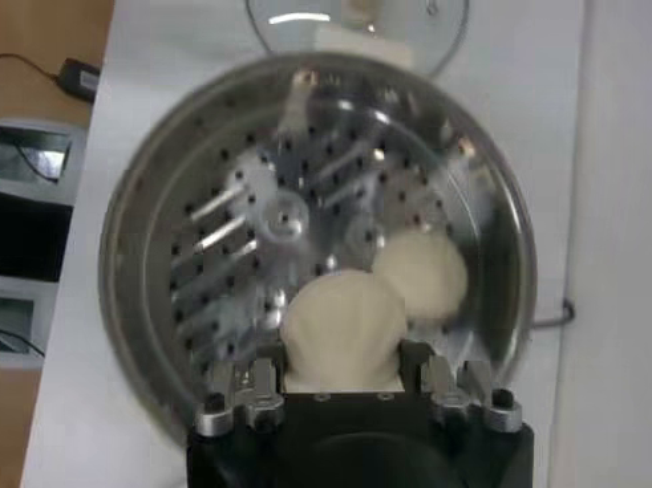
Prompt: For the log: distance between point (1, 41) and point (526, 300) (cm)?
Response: 154 cm

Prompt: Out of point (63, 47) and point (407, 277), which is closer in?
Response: Point (407, 277)

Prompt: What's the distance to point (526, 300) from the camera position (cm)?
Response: 30 cm

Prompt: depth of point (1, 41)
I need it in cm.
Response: 123 cm

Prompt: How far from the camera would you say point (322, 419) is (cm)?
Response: 15 cm

